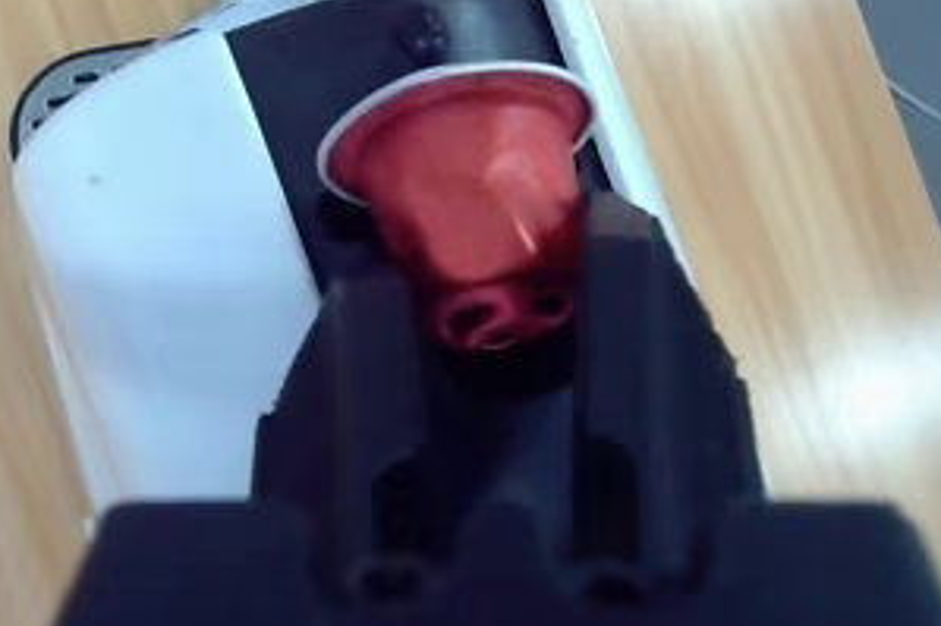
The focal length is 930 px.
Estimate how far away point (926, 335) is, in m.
0.47
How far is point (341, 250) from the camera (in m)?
0.12
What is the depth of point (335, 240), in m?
0.12
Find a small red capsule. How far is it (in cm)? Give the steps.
Position in the image: (454, 187)
Edge pixels: (454, 67), (454, 347)
Apparent span = 347 - 67 = 280 px
Real span ≈ 3.2 cm
Depth = focal length · real span / apparent span = 930 · 3.2 / 280 = 10.6 cm
